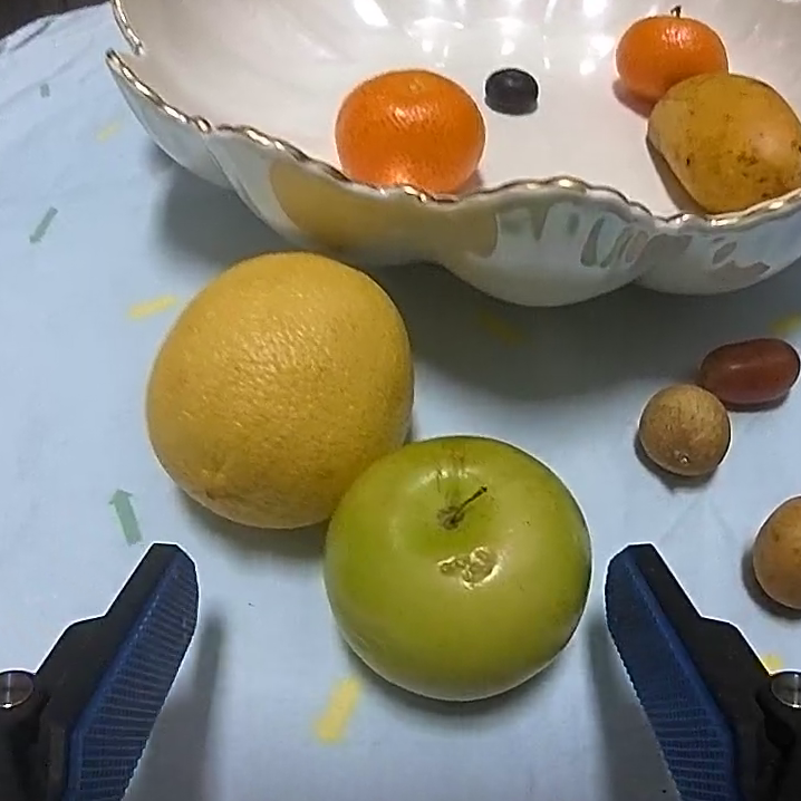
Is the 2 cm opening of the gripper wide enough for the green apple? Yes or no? no
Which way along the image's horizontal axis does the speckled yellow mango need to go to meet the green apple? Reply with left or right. left
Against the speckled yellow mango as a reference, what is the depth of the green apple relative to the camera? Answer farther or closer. closer
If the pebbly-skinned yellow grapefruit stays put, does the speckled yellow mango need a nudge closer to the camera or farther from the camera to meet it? closer
